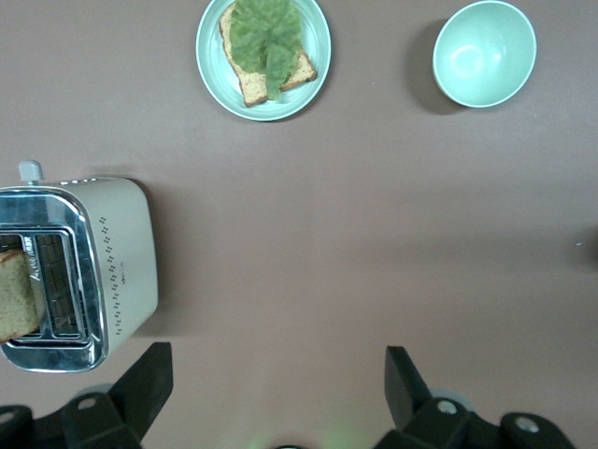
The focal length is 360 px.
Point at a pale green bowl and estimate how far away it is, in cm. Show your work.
Location: (485, 52)
Opposite edges: (439, 31), (529, 76)
Span in pixels = √((529 − 439)² + (76 − 31)²) = 101 px
Physical span ≈ 13.7 cm
Distance = focal length × physical span / span in pixels = 360 × 13.7 / 101 = 48.8 cm
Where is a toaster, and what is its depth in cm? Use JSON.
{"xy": [76, 271], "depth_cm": 45.5}
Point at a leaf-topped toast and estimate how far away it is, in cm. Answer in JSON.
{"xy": [263, 56], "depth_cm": 52.1}
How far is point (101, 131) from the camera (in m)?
0.587
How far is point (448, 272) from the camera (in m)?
0.607
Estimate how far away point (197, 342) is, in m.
0.660
